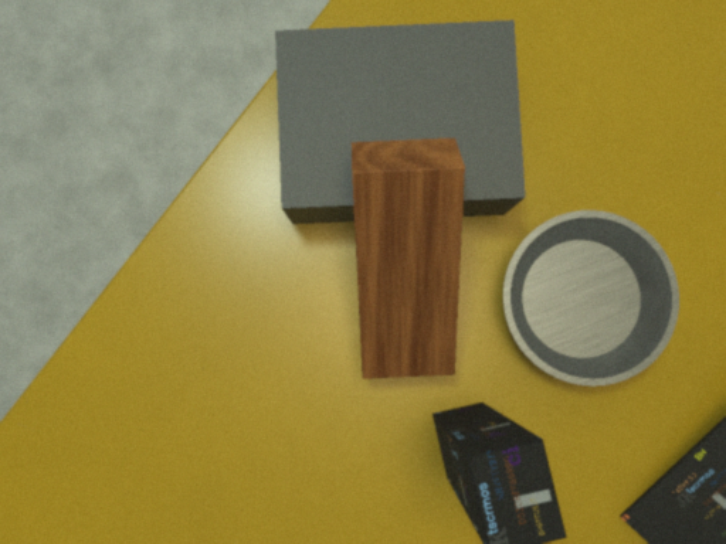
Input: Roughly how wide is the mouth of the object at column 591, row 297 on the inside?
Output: 8 cm.
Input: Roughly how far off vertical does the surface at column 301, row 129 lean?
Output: 90 degrees.
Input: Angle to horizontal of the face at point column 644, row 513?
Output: 13 degrees.
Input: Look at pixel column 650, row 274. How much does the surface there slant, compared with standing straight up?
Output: 36 degrees.
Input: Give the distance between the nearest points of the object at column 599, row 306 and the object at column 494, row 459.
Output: 3 cm.
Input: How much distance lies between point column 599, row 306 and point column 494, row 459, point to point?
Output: 16 cm.
